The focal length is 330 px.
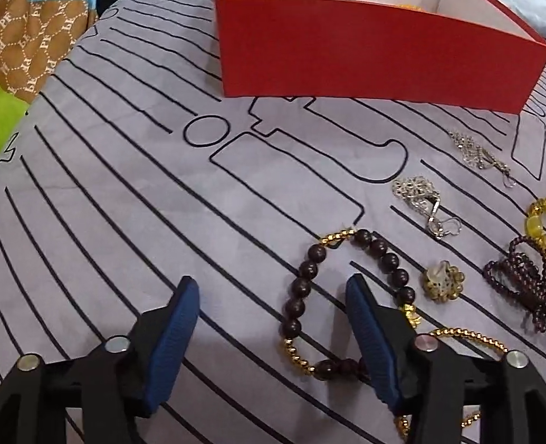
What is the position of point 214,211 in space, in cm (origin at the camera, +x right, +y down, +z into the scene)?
(-2.6, -0.5, 14.5)

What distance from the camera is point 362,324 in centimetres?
10.0

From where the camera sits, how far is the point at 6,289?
0.382 feet

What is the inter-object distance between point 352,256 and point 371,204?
0.030 meters

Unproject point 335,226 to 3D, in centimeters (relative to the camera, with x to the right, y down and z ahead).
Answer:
(2.8, 0.2, 14.4)

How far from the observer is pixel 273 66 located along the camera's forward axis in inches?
6.66

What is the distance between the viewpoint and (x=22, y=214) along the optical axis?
136 mm

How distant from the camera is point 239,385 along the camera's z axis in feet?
0.360

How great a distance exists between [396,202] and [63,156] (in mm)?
184

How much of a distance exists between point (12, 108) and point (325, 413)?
13.07 inches

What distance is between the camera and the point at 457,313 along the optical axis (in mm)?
124

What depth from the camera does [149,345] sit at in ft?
0.257

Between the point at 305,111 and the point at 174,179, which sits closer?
the point at 174,179

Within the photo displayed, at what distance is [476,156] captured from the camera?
0.169 metres

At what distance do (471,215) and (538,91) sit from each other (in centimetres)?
20.8

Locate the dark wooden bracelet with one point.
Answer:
(307, 291)

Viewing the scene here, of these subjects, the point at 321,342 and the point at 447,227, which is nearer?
the point at 321,342

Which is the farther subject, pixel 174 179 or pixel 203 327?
pixel 174 179
